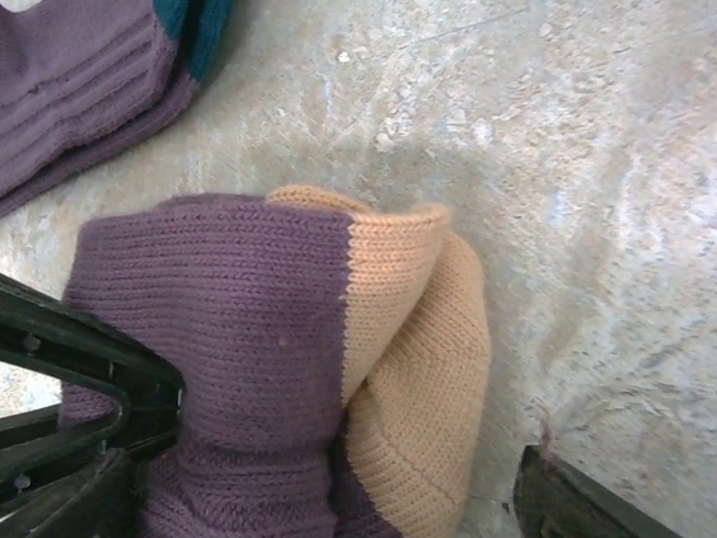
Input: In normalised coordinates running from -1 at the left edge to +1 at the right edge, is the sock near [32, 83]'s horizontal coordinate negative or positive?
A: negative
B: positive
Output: A
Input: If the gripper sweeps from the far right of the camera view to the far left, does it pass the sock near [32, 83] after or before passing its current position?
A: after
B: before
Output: A
